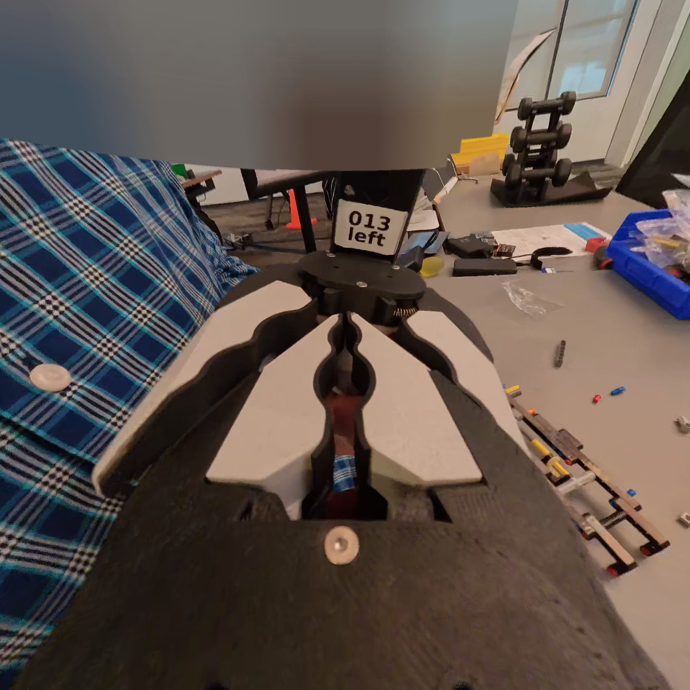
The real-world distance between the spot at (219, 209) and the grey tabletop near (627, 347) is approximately 215.4 inches.
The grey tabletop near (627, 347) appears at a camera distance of 16.1 inches.
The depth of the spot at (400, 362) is 3.9 inches.
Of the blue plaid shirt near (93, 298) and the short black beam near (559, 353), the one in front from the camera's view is the blue plaid shirt.
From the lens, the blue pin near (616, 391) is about 13.7 inches away.
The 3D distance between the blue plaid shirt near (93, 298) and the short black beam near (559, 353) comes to 19.6 inches.
